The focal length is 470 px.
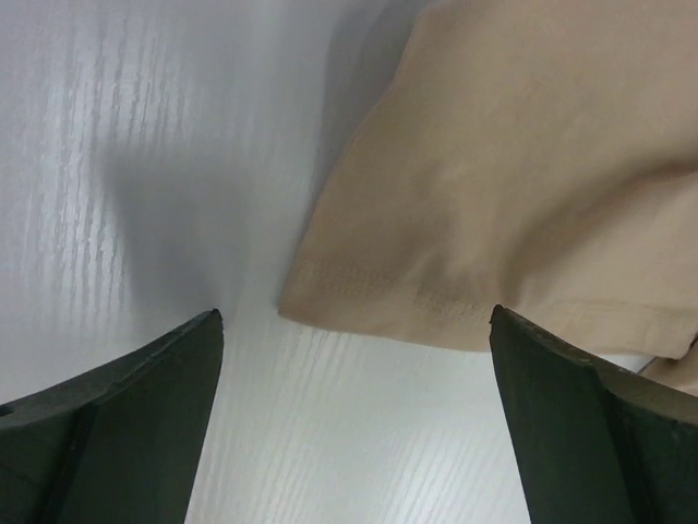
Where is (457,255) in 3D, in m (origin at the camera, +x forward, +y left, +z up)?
(0.166, -0.038, 0.002)

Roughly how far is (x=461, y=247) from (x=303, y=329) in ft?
0.203

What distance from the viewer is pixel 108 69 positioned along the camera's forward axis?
0.124 metres

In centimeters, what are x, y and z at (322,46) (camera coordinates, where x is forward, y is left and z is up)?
(13.4, 0.7, 6.1)

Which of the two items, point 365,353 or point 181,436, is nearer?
point 181,436

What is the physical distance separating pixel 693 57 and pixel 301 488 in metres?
0.216

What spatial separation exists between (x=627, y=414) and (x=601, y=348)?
0.143m

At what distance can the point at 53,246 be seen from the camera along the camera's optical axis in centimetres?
13.5

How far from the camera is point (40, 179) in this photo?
0.129m

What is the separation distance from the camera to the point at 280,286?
6.11 inches

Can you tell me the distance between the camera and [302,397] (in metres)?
0.171

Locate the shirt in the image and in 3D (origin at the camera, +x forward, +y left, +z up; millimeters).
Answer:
(548, 164), at (162, -70, 34)

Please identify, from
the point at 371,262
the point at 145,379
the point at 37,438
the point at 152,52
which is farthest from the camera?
the point at 371,262

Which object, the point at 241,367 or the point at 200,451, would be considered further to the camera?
the point at 241,367

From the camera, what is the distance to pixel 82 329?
5.69 inches

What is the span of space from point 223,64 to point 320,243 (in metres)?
0.059

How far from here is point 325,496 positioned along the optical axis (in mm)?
191

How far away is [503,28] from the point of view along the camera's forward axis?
143 mm
